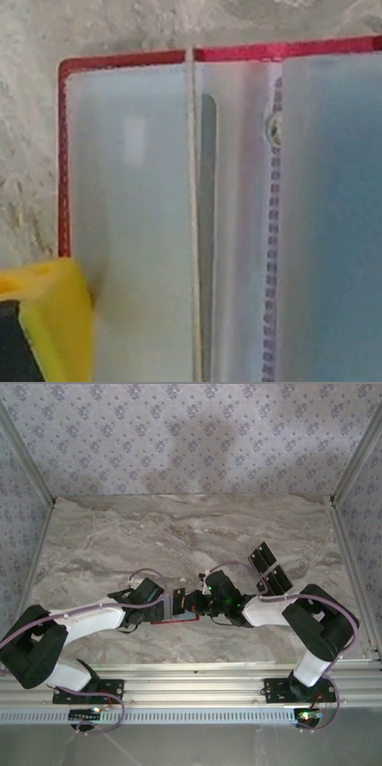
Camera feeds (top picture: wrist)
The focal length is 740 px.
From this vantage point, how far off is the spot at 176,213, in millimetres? 160 mm
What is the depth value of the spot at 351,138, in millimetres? 127 mm
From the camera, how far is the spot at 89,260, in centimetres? 18.7 cm
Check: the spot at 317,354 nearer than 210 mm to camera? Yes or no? yes
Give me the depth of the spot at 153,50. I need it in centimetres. 17.6 cm
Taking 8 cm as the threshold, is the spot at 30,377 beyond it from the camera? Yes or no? yes
